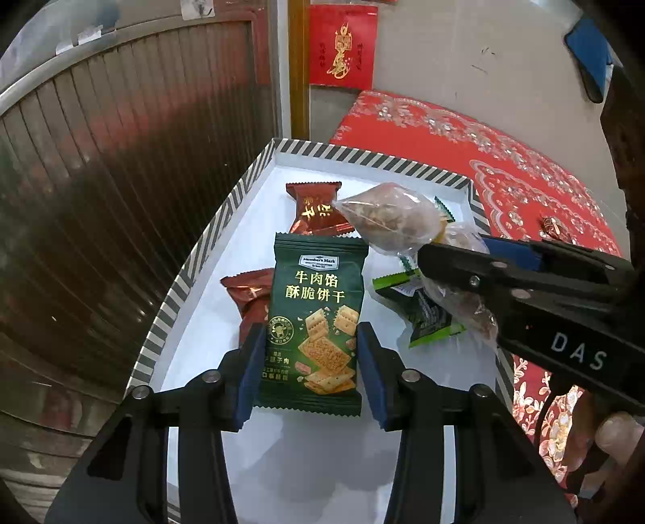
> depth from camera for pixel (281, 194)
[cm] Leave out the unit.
23.9
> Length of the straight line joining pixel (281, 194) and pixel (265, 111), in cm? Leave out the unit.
42.7
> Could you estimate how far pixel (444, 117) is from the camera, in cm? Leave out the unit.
44.9
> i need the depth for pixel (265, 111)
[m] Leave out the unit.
0.523
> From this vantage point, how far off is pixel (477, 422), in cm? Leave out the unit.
4.9
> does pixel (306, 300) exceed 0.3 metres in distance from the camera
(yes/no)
No.
